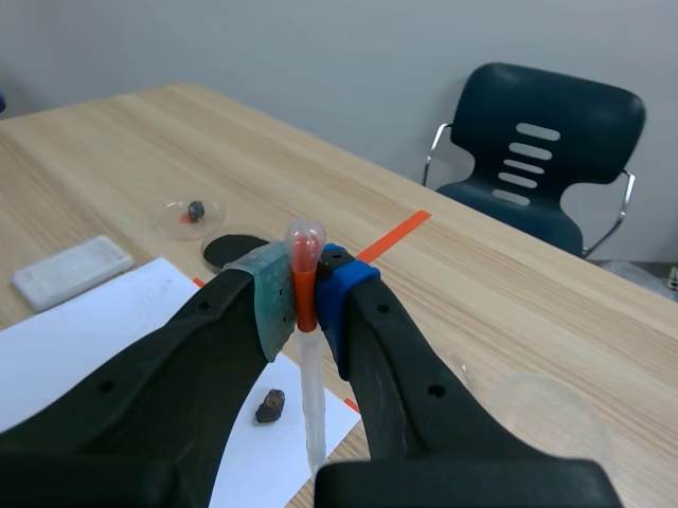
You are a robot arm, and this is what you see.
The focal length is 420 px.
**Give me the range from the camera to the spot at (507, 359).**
around 42.3 centimeters

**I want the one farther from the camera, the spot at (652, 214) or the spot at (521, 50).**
the spot at (652, 214)

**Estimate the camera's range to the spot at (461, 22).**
around 104.1 centimeters

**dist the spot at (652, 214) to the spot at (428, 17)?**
around 102.2 centimeters

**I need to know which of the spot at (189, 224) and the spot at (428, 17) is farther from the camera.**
the spot at (428, 17)

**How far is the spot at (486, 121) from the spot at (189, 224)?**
around 86.3 centimeters

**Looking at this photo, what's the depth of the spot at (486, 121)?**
around 109.7 centimeters

